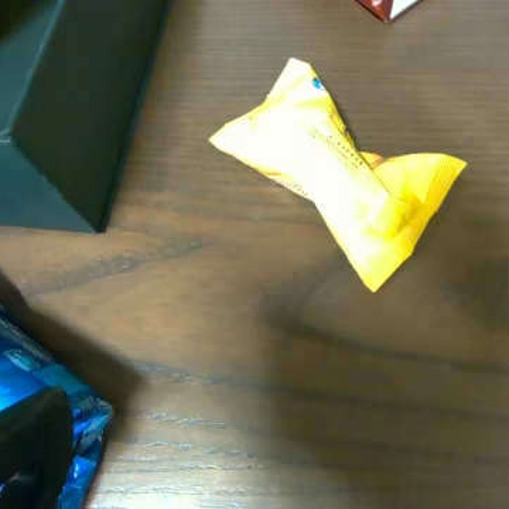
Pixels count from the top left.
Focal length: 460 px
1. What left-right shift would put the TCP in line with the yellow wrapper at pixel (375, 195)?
3.4 centimeters right
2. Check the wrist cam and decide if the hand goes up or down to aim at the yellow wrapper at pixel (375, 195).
up
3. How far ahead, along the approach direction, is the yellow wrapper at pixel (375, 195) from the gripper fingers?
approx. 10.7 centimeters
